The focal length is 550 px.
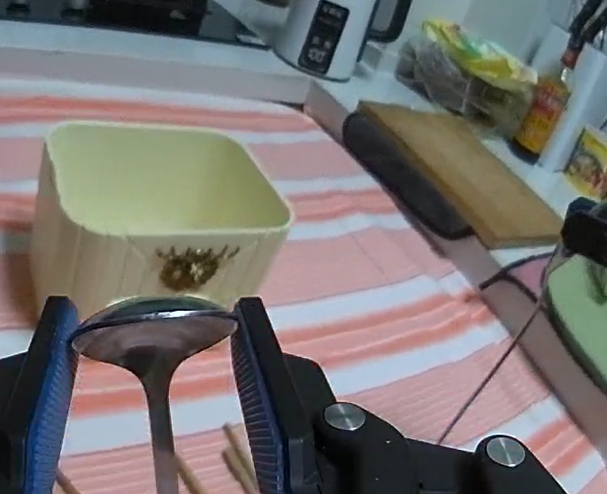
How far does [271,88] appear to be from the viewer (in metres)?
0.827

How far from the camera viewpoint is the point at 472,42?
973 mm

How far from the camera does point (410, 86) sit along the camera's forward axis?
1.033m

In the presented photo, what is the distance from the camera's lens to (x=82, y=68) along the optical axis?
639mm

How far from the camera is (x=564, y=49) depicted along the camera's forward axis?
87.5 centimetres

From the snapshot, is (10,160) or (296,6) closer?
(10,160)

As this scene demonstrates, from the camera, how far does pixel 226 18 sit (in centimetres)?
95.5

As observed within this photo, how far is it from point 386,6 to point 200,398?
2.382 feet

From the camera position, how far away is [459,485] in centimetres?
7.6

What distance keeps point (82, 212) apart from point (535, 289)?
0.472 m

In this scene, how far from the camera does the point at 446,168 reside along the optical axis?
70.1 cm

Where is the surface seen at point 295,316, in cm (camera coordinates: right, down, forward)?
(-0.6, 6.2, 49.2)

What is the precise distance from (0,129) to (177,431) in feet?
1.286

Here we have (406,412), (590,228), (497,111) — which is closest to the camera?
(590,228)

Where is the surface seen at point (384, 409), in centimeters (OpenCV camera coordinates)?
(7.3, 13.6, 44.8)

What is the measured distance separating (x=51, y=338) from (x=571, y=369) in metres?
0.550

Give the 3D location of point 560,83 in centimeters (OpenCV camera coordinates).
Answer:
(48.1, -26.5, 88.2)

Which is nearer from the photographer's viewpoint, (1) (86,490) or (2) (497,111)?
(1) (86,490)

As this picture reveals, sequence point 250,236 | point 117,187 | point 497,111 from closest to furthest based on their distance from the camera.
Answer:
1. point 250,236
2. point 117,187
3. point 497,111

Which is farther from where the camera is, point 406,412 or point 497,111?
point 497,111

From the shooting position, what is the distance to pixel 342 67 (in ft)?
2.872

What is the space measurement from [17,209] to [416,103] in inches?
29.09

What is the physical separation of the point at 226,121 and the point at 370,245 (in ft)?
0.886
